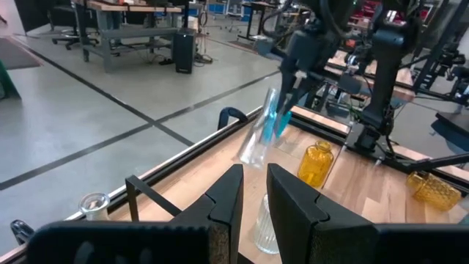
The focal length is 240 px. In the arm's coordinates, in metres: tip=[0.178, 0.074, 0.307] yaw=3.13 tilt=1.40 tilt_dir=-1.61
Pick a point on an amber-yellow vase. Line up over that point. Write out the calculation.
Amber-yellow vase: pixel (316, 162)
Spot straight below the gripper: below the image
Offset right in the image ≈ 0.198 m
Offset up in the image ≈ 0.333 m
Image right, in the arm's axes = (cos(yaw), sin(yaw)) = (cos(3.13), sin(3.13)) = (-1.000, 0.012)
Image up, in the arm's axes = (-sin(yaw), cos(yaw)) = (-0.012, -1.000)
Move = offset right * image right + offset up * image up = 0.198 * (-1.000, 0.012) + 0.333 * (-0.012, -1.000) = (-0.202, -0.331) m
Target = tip + move = (0.178, 0.074) + (-0.202, -0.331) = (-0.024, -0.257) m
Distance to move = sqrt((-0.202)^2 + (-0.331)^2) = 0.388 m
Lined up already (within 0.02 m)? 0.388 >= 0.02, so no
